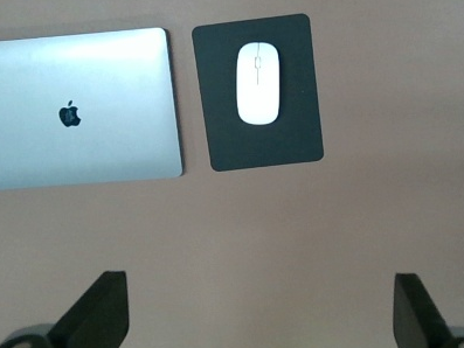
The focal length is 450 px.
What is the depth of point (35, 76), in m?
0.633
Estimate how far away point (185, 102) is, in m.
0.645
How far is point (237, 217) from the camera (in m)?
0.673
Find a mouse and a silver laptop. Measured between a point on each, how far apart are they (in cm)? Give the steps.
Mouse: at (257, 67), depth ≈ 62.0 cm
Silver laptop: at (73, 109), depth ≈ 64.1 cm
Gap across the image ≈ 27.0 cm
Depth gap = 64.1 − 62.0 = 2.1 cm
Straight-line distance = √(gap across the image² + depth gap²) = √(27.0² + 2.1²) = 27.1 cm
